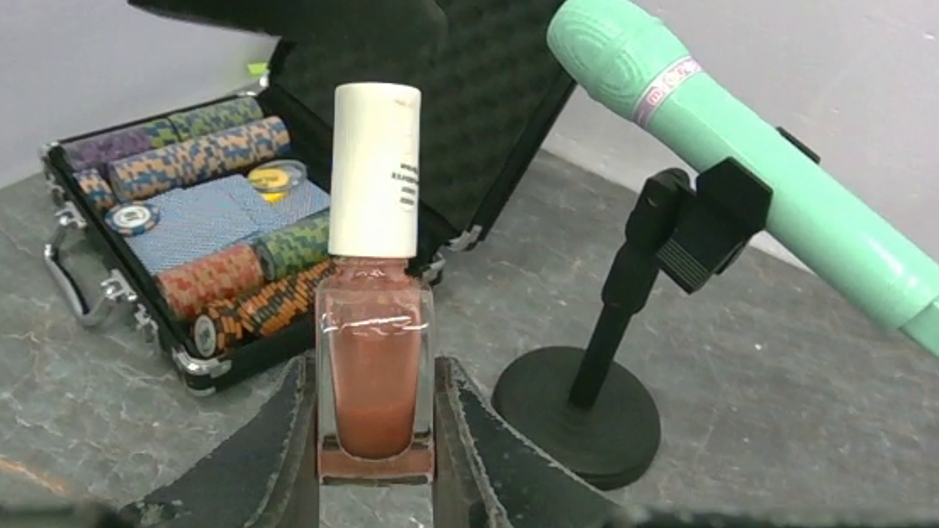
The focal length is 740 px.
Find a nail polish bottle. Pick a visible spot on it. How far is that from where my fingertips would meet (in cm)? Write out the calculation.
Where the fingertips would meet: at (380, 372), depth ≈ 15.0 cm
Nail polish bottle: at (374, 299), depth ≈ 12.3 cm
Ahead = object depth − fingertip depth = 12.3 − 15.0 = -2.7 cm
Right of the fingertips ≈ -0.1 cm
Down from the fingertips ≈ -1.5 cm
Distance = √(ahead² + right² + down²) = √((-2.7)² + (-0.1)² + (-1.5)²) = 3.1 cm
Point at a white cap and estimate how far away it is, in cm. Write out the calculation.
Location: (379, 107)
Edges: (372, 257), (379, 84)
Size in pixels = √((379 − 372)² + (257 − 84)²) = 173 px
Real size ≈ 3.0 cm
Depth = focal length × real size / size in pixels = 740 × 3.0 / 173 = 12.8 cm
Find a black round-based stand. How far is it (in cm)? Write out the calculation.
Location: (600, 438)
Edges: (517, 359), (653, 461)
Size in pixels = √((653 − 517)² + (461 − 359)²) = 170 px
Real size ≈ 10.7 cm
Depth = focal length × real size / size in pixels = 740 × 10.7 / 170 = 46.6 cm
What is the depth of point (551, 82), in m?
0.510
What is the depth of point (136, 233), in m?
0.553
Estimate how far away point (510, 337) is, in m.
0.540
